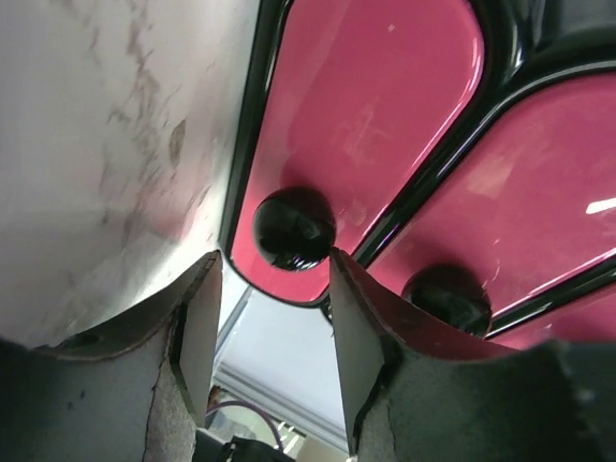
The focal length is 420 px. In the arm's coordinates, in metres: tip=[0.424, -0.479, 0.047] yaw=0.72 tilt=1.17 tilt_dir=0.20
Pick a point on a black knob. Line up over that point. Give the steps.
Black knob: pixel (292, 221)
Going straight down, the gripper lands at: (274, 259)
Gap right in the image: about 0.013 m
Gap up in the image: about 0.009 m
Image right, in the arm's axes = (cos(yaw), sin(yaw)) = (cos(0.72), sin(0.72)) = (0.752, 0.659)
Image up, in the arm's axes = (-sin(yaw), cos(yaw)) = (-0.659, 0.752)
Move = gap right * image right + gap up * image up = 0.013 * (0.752, 0.659) + 0.009 * (-0.659, 0.752) = (0.004, 0.015) m
Target = tip + move = (0.424, -0.479) + (0.004, 0.015) = (0.428, -0.464) m
Distance to move = sqrt(0.004^2 + 0.015^2) = 0.016 m
Lined up already (within 0.02 m)? 0.016 < 0.02, so yes
